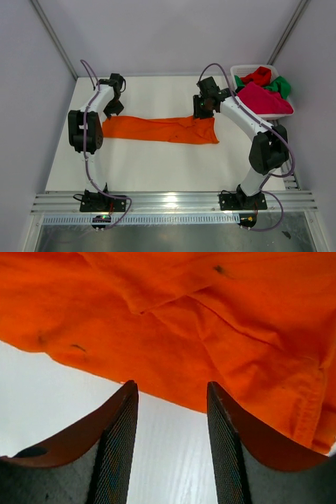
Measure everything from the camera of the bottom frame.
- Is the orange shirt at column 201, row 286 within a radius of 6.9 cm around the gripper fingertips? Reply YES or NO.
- NO.
